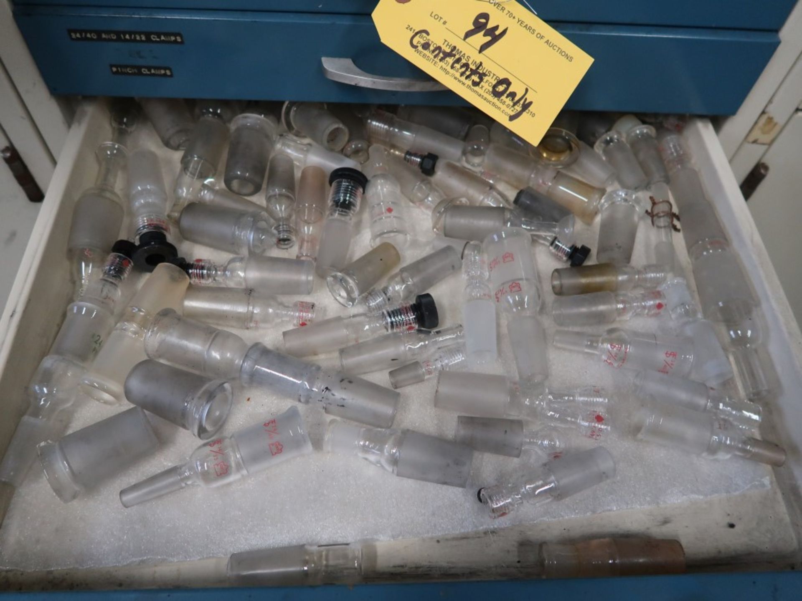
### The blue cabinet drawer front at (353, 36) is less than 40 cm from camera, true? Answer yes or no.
No.

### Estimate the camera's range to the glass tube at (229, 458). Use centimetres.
48.8 cm.

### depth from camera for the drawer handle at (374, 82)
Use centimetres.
54.9 cm.

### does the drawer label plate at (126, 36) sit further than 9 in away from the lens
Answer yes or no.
Yes.

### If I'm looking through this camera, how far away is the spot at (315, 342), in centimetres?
53.4 cm.

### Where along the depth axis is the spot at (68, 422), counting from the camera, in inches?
20.0 in.

